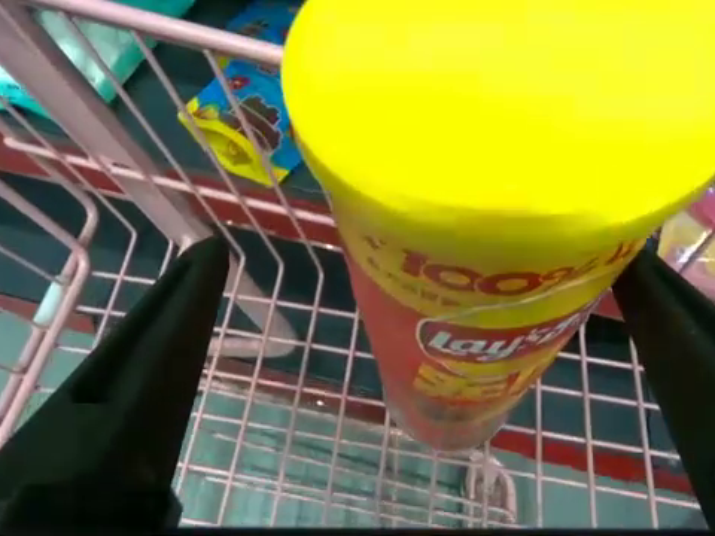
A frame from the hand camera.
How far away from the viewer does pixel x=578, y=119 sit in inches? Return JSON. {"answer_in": 2.4}
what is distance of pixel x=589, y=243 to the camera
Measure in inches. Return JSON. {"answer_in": 2.3}
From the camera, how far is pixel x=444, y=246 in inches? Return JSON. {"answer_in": 2.5}
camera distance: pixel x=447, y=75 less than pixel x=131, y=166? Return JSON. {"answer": true}
